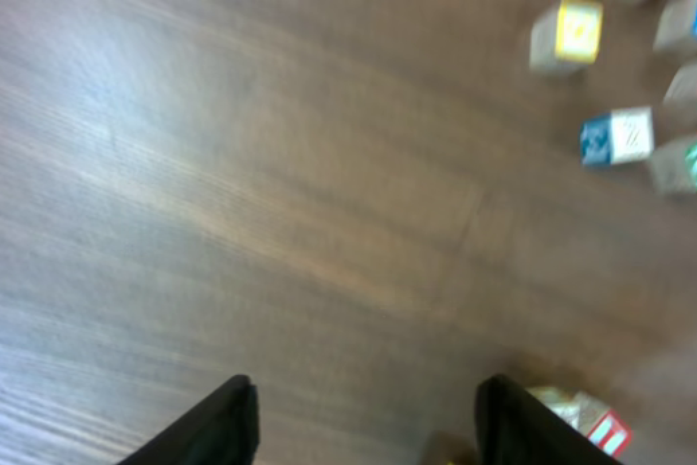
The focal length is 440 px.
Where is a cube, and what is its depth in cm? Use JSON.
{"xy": [566, 31], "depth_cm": 26.8}
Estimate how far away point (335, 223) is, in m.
0.275
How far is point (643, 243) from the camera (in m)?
0.323
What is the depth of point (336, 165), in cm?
27.3
